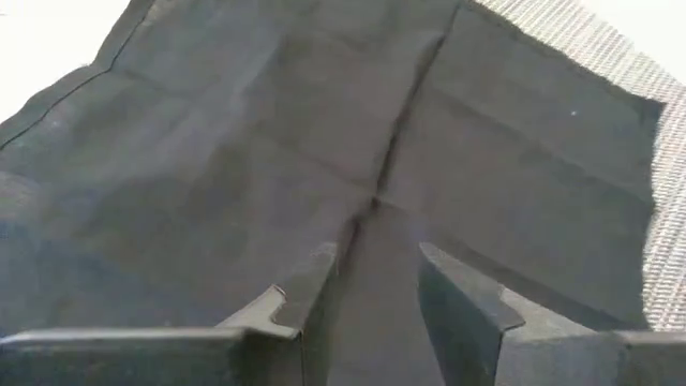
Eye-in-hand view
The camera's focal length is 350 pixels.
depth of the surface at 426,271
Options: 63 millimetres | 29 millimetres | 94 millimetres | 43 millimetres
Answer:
94 millimetres
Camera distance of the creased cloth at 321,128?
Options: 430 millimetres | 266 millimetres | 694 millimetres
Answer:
266 millimetres
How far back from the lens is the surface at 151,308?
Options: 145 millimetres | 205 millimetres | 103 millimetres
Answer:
205 millimetres
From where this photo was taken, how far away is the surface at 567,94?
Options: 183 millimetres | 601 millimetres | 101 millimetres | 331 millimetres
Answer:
331 millimetres
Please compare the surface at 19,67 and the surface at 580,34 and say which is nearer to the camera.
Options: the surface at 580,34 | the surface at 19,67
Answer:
the surface at 19,67
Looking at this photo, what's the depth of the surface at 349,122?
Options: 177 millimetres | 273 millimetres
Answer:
273 millimetres
